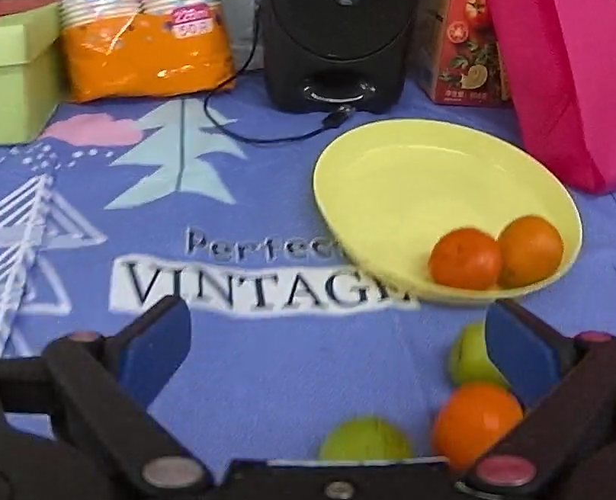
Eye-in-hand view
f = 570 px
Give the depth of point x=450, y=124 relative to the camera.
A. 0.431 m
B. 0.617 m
A

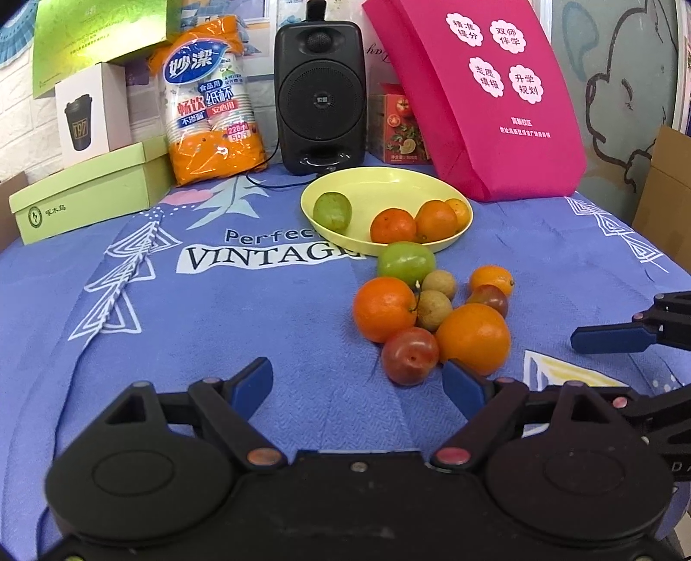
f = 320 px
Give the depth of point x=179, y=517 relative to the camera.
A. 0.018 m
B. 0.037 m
B

